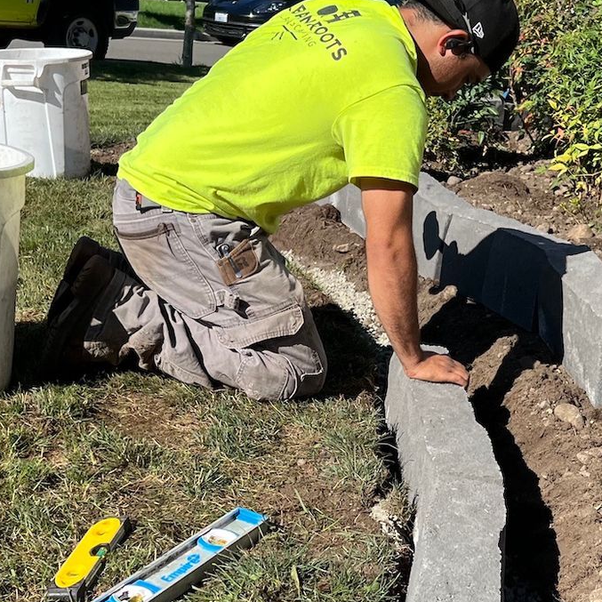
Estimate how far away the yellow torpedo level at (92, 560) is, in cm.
278.9
